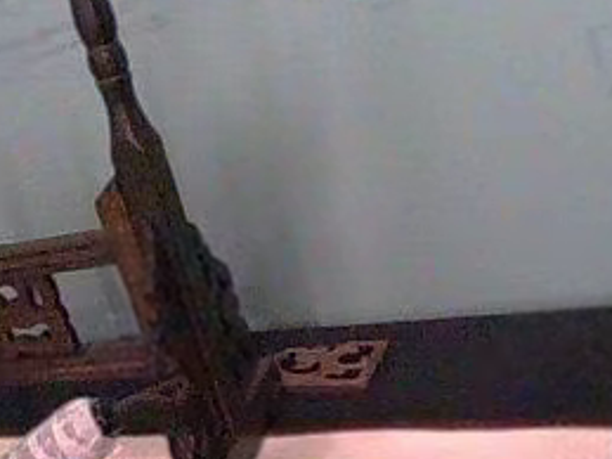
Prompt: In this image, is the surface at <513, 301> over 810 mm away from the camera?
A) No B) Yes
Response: A

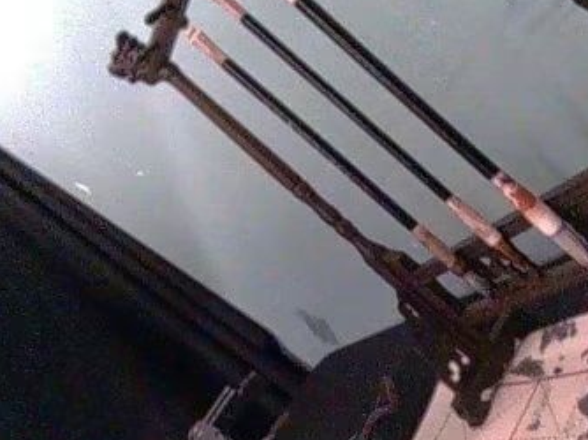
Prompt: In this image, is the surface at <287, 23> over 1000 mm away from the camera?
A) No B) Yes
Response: A

